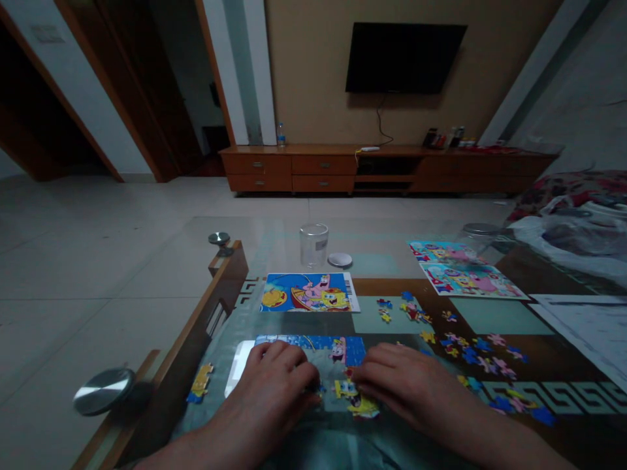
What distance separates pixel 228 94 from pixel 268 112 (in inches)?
11.28

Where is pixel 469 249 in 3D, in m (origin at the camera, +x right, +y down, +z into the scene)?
(0.376, 0.045, 0.498)

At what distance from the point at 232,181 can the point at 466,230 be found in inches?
61.05

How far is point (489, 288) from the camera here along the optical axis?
389 millimetres

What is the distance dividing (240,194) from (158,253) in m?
0.853

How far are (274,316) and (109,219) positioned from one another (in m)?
1.655

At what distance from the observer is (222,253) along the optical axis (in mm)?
574

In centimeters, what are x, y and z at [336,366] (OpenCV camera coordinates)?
(2.9, 22.4, 26.7)

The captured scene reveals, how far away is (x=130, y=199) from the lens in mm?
1626

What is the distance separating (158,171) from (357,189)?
72.77 inches

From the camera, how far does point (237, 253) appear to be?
0.601 m

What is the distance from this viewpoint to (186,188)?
1873mm

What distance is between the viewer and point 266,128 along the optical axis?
61.09 inches

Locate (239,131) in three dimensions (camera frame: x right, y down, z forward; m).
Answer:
(-0.577, -1.076, 1.569)

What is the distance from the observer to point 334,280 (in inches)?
15.61

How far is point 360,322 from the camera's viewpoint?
0.325 meters

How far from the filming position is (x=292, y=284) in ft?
1.268

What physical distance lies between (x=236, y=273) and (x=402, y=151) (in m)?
1.707
